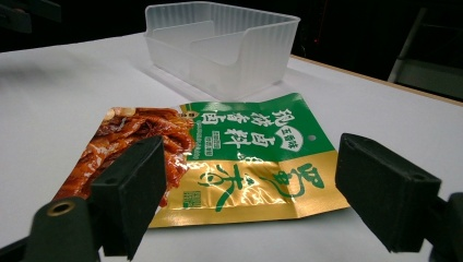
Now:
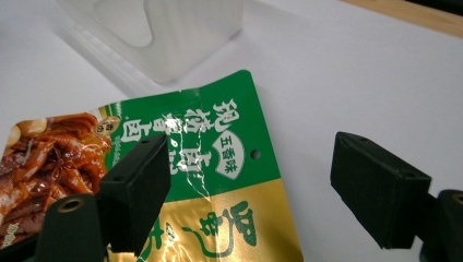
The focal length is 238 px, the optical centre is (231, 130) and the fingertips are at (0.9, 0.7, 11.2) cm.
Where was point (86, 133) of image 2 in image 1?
[172, 116]
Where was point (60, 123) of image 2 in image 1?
[146, 112]
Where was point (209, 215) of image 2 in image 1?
[279, 172]
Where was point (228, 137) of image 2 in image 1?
[287, 128]
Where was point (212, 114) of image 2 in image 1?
[271, 117]
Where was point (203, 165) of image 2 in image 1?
[269, 144]
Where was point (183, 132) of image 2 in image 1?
[251, 124]
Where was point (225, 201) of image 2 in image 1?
[292, 164]
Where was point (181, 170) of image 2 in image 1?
[254, 144]
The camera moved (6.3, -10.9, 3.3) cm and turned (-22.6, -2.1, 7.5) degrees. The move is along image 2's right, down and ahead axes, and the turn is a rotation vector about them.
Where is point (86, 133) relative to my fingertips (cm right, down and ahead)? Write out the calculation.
In image 1: (172, 116)
Lens distortion: small
With the camera's turn undone = (172, 116) rotated by (22.6, 2.1, -7.5) degrees = (168, 24)
Parallax in y = 24 - 133 = -109 px
Pixels from centre = 24 - 130 = -106 px
Depth = (focal length · move down - pixels from centre · move ahead) / parallax = (238 · (-10.9) - (-106) · 3.3) / (-109) = (-2594.2 - (-349.8)) / (-109) = -2244.4 / (-109) = 20.6 cm
Right of the camera = (x - centre x) · depth / focal length = (86 - 231) · 20.6 / 238 = -12.6 cm
Down from the camera = (y - centre y) · depth / focal length = (133 - 130) · 20.6 / 238 = 0.3 cm
From the fingertips = (right, down, depth) - fingertips = (-12.6, 0.3, 20.6) - (0.9, 0.7, 11.2) = (-13.5, -0.4, 9.4) cm
Between the fingers? no
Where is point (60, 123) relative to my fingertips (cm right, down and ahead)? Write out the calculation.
In image 1: (146, 112)
Lens distortion: small
With the camera's turn undone = (146, 112) rotated by (22.6, 2.1, -7.5) degrees = (139, 23)
Parallax in y = 23 - 123 = -100 px
Pixels from centre = 23 - 130 = -107 px
Depth = (focal length · move down - pixels from centre · move ahead) / parallax = (238 · (-10.9) - (-107) · 3.3) / (-100) = (-2594.2 - (-353.1)) / (-100) = -2241.1 / (-100) = 22.4 cm
Right of the camera = (x - centre x) · depth / focal length = (60 - 231) · 22.4 / 238 = -16.1 cm
Down from the camera = (y - centre y) · depth / focal length = (123 - 130) · 22.4 / 238 = -0.7 cm
From the fingertips = (right, down, depth) - fingertips = (-16.1, -0.7, 22.4) - (0.9, 0.7, 11.2) = (-17.0, -1.4, 11.2) cm
Between the fingers? no
